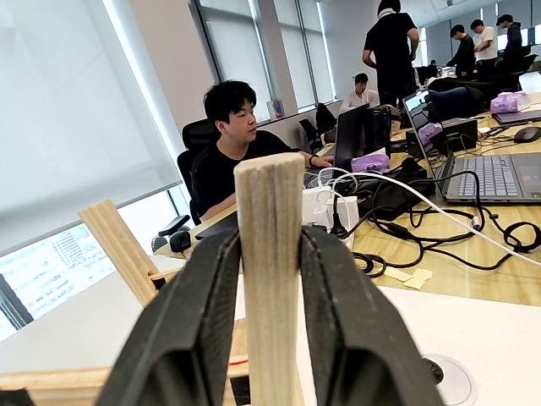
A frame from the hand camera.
> Find the distance between the spot at pixel [235, 155] and the camera. I need it in millimeters.
1183
> Length of the straight line joining the spot at pixel [416, 182] and the spot at pixel [235, 155], in millimeters?
771
> At what distance from the camera does the spot at pixel [501, 205] appear, in millimeters?
508
> Which one's further back, the spot at pixel [270, 390] or the spot at pixel [130, 123]?
spot at pixel [130, 123]
